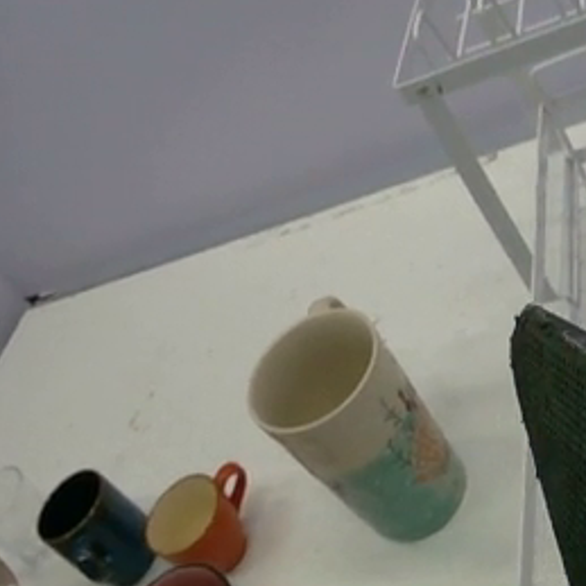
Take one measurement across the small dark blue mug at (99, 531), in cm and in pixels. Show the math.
Actual size ≈ 6.0 cm
Edges: (73, 564), (128, 498)
Size in pixels = √((128 − 73)² + (564 − 498)²) = 86 px
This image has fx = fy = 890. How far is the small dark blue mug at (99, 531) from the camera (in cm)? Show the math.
Depth = focal length × actual size ÷ size in pixels = 890 × 6.0 ÷ 86 = 62.1 cm
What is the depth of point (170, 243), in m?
1.081
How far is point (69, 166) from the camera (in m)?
1.040
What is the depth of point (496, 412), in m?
0.608
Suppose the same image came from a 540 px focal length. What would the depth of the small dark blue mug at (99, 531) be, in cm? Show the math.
Depth = focal length × actual size ÷ size in pixels = 540 × 6.0 ÷ 86 = 37.7 cm
